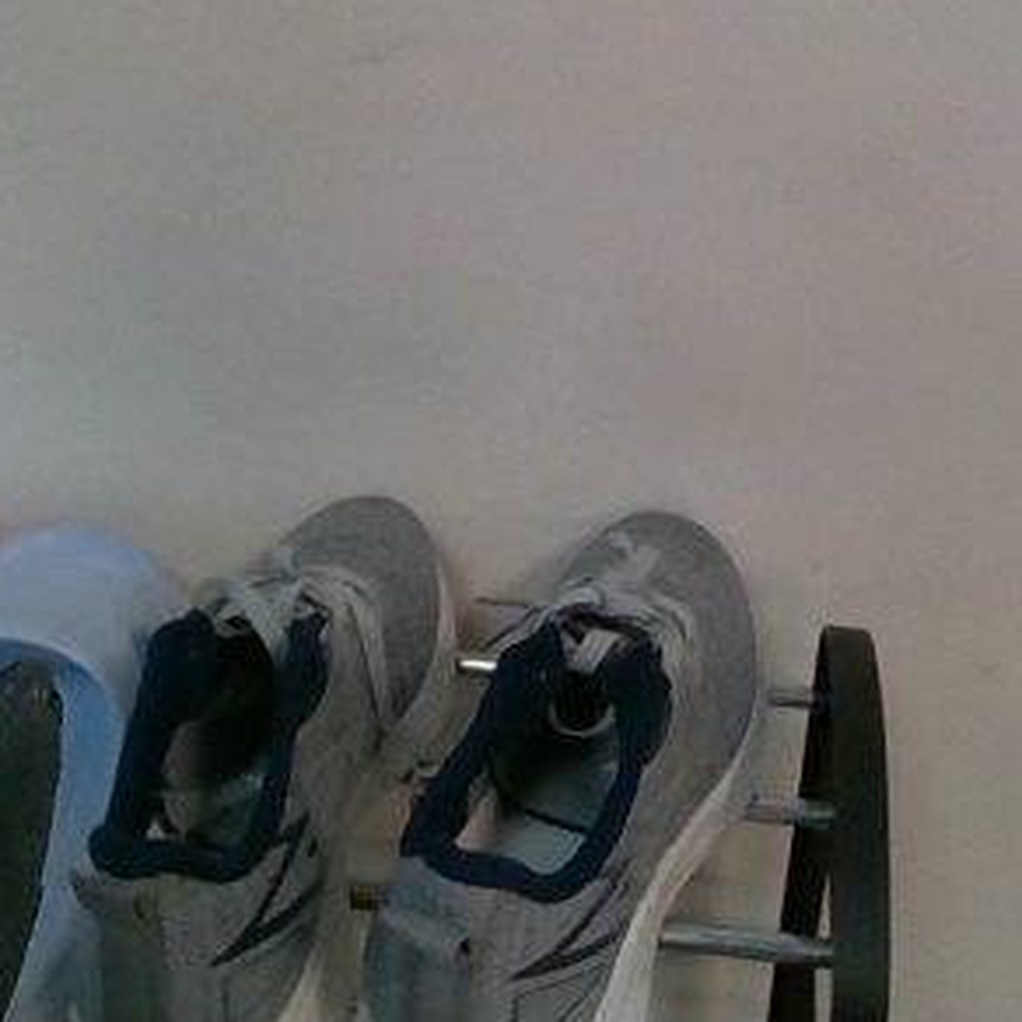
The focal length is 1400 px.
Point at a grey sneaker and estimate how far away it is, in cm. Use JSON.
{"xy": [551, 845], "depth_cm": 40.6}
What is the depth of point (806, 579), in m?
0.573
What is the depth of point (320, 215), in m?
0.534
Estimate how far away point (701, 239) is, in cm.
51.4
